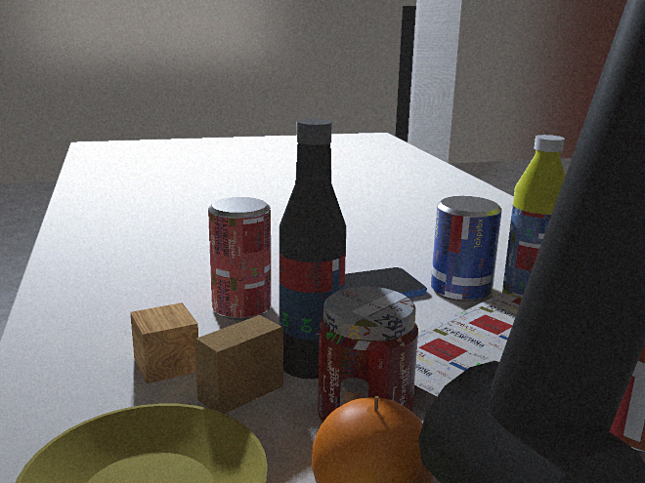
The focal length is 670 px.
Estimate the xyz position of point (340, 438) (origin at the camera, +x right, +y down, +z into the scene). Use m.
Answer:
(0.011, 0.124, 0.420)

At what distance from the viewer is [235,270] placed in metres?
0.699

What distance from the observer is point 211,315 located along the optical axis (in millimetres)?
731

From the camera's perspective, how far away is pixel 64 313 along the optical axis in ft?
2.392

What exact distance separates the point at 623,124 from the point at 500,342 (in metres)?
0.375

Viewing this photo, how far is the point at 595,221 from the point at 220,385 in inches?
13.46

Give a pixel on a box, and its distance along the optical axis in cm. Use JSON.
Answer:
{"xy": [238, 363], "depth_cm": 55.3}

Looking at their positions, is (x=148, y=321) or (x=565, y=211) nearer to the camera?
(x=565, y=211)

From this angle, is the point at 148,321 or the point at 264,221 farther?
the point at 264,221

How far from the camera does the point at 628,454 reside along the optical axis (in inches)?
12.53

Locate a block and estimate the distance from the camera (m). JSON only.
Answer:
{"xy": [164, 342], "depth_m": 0.594}

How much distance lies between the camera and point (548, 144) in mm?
709

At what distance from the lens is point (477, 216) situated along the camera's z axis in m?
0.739

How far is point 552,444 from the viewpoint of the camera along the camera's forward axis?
31.7 cm

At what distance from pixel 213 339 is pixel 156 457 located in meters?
0.104

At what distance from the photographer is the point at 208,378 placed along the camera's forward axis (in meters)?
0.552

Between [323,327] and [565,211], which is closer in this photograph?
[565,211]

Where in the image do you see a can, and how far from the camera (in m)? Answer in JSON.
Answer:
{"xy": [240, 257], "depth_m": 0.694}

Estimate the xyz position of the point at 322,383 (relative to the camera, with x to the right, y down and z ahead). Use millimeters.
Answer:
(0, 113, 529)

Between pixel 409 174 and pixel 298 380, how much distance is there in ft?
2.703
